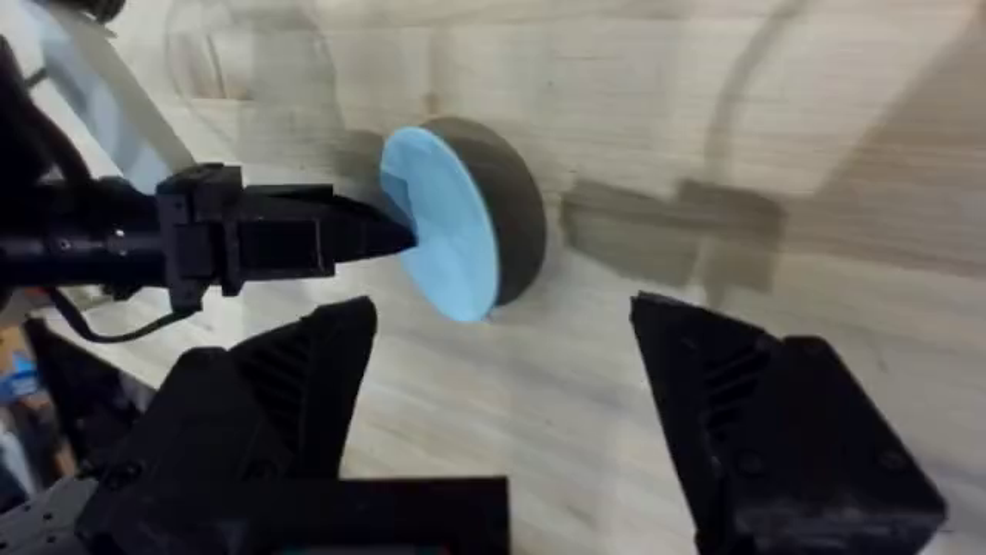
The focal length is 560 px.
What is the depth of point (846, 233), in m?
0.227
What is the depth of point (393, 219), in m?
0.348
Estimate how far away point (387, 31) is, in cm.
31.8
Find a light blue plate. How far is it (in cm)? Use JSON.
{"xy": [425, 179], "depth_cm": 31.8}
